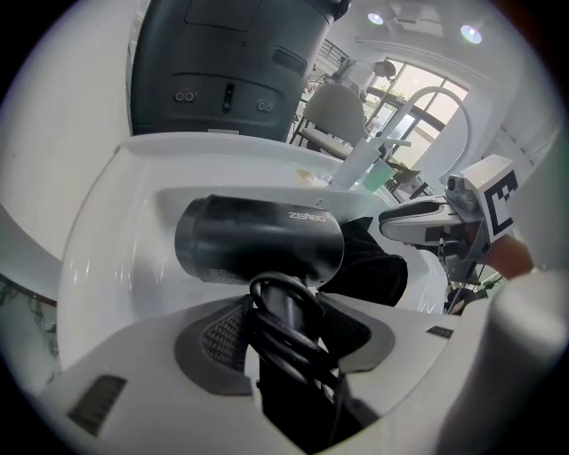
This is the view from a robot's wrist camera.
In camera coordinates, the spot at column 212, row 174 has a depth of 16.3 cm.
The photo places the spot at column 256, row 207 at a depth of 10.0 cm.
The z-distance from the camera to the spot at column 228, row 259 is 9.2 cm.
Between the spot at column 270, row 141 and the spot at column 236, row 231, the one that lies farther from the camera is the spot at column 270, row 141.
